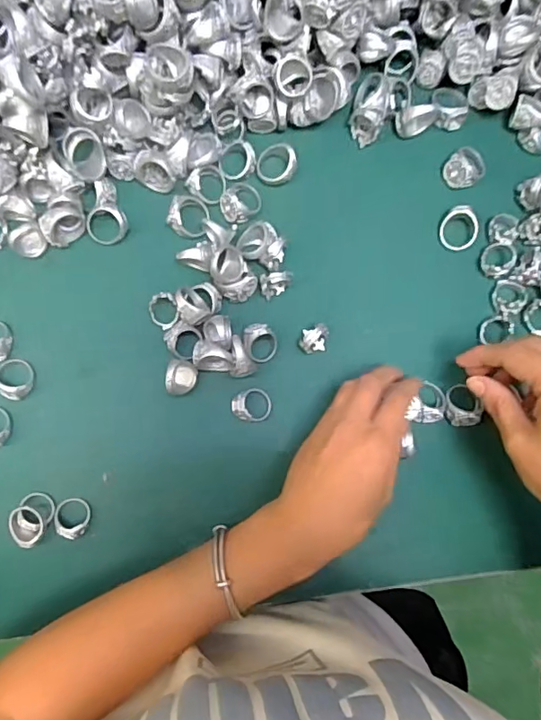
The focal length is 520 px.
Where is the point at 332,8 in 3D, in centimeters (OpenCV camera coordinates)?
(3.5, -21.0, 36.9)

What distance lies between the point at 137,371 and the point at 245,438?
0.09 meters

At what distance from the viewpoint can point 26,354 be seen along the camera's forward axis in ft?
1.19

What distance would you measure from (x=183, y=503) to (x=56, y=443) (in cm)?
10.1

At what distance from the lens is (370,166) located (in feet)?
1.36

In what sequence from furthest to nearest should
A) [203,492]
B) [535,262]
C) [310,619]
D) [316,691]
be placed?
[535,262] > [203,492] > [310,619] > [316,691]

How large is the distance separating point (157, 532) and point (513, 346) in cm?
25.9

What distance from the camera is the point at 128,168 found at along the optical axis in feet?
1.26

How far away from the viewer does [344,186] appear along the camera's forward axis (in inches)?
16.19

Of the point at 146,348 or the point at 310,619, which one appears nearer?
the point at 310,619

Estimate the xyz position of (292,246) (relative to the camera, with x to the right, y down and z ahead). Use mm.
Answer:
(13, -78, 400)

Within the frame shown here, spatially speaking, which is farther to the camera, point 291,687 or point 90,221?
point 90,221

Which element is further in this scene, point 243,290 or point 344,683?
point 243,290

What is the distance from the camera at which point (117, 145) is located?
1.235ft

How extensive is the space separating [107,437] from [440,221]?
0.29 meters

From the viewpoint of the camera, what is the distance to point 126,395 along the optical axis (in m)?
0.37

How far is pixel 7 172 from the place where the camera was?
1.159 ft

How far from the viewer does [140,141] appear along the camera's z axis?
38.0 cm

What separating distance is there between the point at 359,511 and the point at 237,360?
130mm

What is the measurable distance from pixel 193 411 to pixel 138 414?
4.0cm

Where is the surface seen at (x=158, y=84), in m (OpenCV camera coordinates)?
(-0.074, -0.170, 0.364)

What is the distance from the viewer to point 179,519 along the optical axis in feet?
1.16

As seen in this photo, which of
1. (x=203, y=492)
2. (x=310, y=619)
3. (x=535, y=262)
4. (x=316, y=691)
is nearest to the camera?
(x=316, y=691)
